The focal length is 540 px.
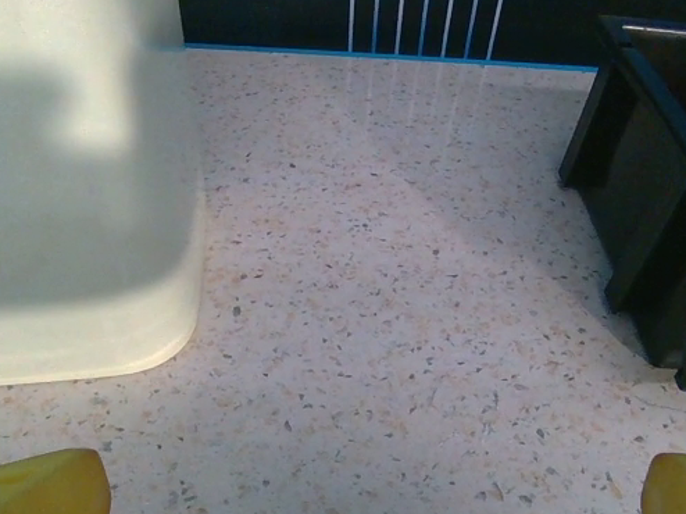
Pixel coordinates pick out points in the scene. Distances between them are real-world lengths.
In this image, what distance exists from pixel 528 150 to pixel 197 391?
234 millimetres

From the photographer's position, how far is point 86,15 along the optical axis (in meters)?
0.118

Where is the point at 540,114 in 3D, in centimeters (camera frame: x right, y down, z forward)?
(13.0, -9.3, 35.3)

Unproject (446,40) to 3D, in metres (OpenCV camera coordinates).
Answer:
(0.081, -0.169, 0.427)

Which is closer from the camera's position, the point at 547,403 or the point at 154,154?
the point at 154,154

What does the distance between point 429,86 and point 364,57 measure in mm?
61

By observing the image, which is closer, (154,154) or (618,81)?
(154,154)

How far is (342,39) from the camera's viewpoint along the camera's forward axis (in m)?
0.429

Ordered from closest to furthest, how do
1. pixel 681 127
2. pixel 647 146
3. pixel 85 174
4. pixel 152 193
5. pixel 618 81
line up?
pixel 85 174 < pixel 152 193 < pixel 681 127 < pixel 647 146 < pixel 618 81

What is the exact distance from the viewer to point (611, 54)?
245 millimetres

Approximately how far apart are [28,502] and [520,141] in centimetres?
31.3

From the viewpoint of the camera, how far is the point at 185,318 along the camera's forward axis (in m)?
0.206

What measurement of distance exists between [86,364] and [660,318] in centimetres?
21.4

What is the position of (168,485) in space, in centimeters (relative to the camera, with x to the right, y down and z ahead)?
(-5.6, 7.3, 17.1)

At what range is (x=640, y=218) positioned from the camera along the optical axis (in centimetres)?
21.7

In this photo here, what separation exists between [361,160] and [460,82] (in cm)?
12.3

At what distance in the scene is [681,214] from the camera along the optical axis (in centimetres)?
18.3

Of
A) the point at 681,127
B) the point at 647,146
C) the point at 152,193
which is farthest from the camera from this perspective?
the point at 647,146

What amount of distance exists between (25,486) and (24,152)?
8.5cm

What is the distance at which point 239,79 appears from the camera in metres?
0.368

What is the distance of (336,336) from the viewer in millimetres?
216

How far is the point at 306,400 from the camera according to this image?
19.5cm
